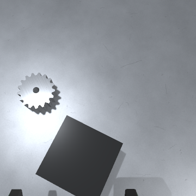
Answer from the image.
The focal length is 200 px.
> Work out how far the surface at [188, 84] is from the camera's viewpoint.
Estimated at 22 cm.
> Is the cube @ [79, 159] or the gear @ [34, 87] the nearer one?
The cube is nearer.
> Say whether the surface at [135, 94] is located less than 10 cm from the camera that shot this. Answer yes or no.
No.
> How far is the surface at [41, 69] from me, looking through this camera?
22 cm.
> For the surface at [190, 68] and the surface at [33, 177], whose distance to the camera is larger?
My answer is the surface at [190, 68].
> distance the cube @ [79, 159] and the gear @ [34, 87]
9 cm
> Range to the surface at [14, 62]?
Close to 22 cm.
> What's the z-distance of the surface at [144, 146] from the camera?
20 cm from the camera.
